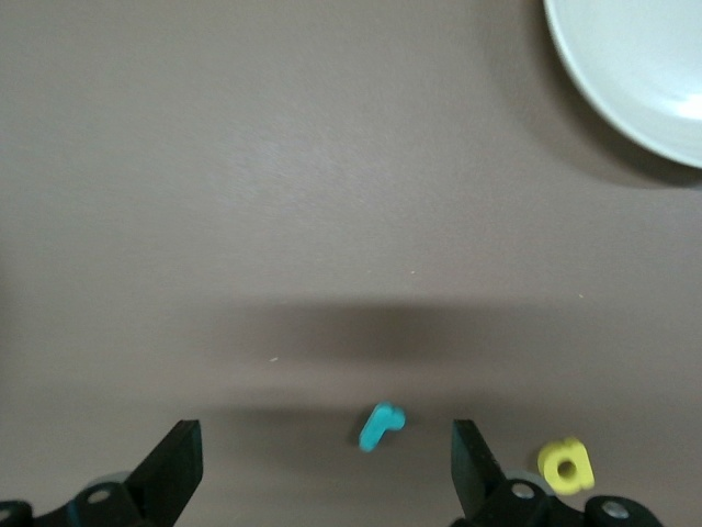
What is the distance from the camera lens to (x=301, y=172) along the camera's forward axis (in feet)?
0.723

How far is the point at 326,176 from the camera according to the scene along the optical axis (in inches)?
8.67

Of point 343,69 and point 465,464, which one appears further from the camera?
point 343,69

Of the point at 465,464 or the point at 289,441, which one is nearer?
the point at 465,464

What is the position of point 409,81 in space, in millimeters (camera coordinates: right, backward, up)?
(28, -217, 96)

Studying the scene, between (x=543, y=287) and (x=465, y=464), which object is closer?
(x=465, y=464)

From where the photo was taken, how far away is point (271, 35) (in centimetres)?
21.6

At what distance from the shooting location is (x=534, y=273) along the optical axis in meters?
0.223

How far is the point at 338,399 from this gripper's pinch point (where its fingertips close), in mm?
64

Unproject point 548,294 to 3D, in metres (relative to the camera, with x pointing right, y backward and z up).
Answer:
(0.103, -0.224, -0.014)

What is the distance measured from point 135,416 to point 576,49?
292mm

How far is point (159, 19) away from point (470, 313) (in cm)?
22.1

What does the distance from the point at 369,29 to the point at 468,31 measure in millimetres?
51

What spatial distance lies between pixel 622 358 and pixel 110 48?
314 mm

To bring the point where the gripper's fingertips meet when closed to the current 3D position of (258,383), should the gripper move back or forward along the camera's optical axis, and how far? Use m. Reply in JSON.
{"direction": "forward", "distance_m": 0.063}

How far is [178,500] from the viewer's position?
0.130 metres

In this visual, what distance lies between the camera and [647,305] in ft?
0.736

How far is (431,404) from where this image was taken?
0.748ft

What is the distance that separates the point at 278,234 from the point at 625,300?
18.7 cm

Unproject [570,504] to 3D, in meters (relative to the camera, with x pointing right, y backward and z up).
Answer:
(0.120, -0.233, -0.130)

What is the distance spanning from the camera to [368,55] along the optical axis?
217 millimetres

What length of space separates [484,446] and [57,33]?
0.274 metres

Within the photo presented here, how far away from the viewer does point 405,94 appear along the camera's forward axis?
21.8cm

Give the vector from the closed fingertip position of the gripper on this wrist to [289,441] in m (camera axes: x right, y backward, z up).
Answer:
(-0.025, -0.065, -0.032)

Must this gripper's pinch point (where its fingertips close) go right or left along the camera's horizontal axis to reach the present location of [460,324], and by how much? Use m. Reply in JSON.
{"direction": "right", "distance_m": 0.066}
